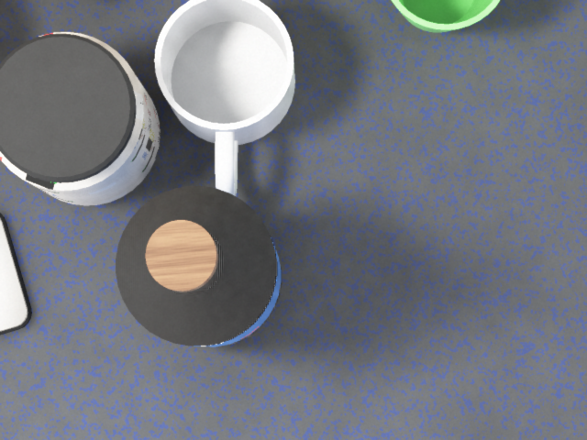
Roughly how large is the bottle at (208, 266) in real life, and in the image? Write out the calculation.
Real size: about 8.1 cm
Edge pixels: (116, 266), (280, 266)
Apparent size = 280 - 116 = 164 px
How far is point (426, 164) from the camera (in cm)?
125.8
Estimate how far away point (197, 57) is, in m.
1.258
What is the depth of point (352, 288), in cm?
125.4
